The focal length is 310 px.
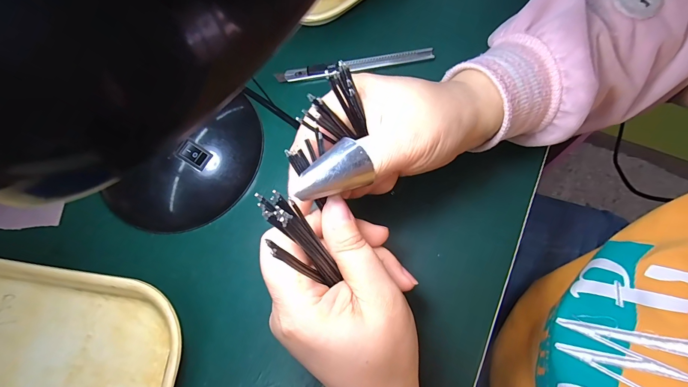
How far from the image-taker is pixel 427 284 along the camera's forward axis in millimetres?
222

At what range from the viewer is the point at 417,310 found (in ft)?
0.707

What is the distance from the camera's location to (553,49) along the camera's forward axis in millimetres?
174

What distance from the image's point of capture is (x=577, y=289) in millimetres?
210

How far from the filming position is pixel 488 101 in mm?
169

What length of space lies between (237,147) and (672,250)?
0.918 feet

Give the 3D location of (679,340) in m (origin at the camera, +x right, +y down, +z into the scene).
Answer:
(0.172, 0.075, 0.158)

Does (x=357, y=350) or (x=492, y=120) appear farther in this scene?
(x=492, y=120)

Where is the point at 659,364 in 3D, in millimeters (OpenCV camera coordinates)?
(160, 87, 157)

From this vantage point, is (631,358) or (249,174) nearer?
(631,358)

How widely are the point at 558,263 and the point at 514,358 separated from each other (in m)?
0.115

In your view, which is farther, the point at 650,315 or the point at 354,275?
the point at 650,315

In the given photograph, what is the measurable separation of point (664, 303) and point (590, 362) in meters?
0.051

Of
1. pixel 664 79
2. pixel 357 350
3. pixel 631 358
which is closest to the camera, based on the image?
pixel 357 350

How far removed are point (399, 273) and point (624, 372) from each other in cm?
13.1

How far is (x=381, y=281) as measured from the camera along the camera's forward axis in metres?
0.145

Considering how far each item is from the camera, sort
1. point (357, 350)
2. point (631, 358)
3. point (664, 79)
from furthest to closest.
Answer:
1. point (664, 79)
2. point (631, 358)
3. point (357, 350)

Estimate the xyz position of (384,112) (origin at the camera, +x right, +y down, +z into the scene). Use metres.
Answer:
(0.021, -0.041, 0.156)

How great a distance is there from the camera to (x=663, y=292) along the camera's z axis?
0.167 m

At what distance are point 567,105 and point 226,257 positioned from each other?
0.248 meters

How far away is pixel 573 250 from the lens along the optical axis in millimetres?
336

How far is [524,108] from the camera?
0.582ft

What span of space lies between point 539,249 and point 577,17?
0.825 feet
